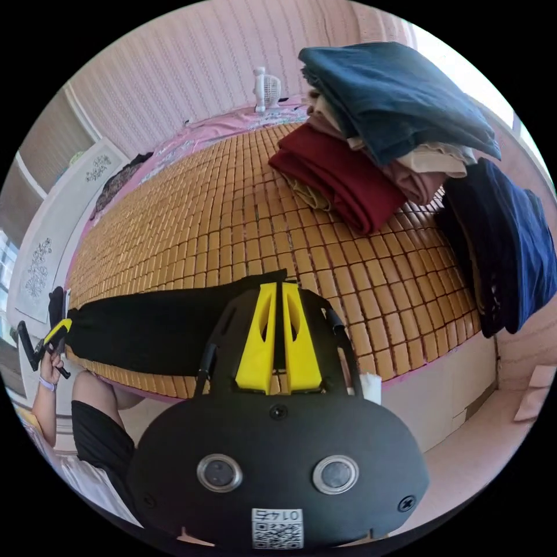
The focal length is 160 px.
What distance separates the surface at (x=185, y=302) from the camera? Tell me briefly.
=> I'd say 10.3in.
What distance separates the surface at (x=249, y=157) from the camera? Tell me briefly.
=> I'd say 17.0in.
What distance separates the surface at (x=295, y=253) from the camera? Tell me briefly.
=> I'd say 10.4in.
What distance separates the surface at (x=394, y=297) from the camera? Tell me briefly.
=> I'd say 8.3in.
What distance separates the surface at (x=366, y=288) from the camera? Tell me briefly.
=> I'd say 8.8in.
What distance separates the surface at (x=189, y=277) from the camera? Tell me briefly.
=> I'd say 11.3in.
